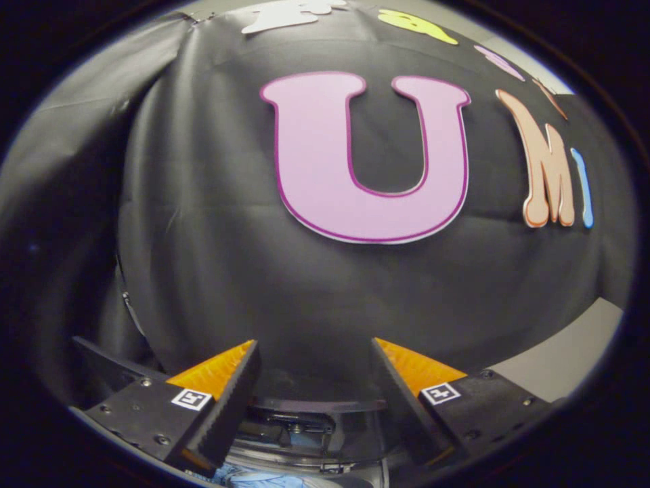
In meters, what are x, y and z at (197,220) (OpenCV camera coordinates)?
(-0.190, -0.042, 0.293)

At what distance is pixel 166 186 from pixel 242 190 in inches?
5.55

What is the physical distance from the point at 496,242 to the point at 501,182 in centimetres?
11.4

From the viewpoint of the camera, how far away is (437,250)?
0.289 m

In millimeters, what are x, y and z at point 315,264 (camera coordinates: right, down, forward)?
(-12, 31, 292)

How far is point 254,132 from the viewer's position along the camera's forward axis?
27.7cm

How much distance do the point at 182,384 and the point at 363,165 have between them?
1.028 ft

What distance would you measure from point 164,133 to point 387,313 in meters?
0.504

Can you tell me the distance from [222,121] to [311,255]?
279 mm

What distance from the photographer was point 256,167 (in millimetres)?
283

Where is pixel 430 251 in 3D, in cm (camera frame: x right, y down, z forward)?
(15.0, 1.1, 29.0)

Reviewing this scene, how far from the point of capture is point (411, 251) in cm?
29.0

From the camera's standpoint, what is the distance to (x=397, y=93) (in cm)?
25.2

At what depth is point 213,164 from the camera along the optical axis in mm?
283

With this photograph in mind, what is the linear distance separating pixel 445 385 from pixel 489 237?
31.1 centimetres

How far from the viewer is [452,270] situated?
292 mm

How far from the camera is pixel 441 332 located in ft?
0.975

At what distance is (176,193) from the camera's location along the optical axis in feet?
0.935
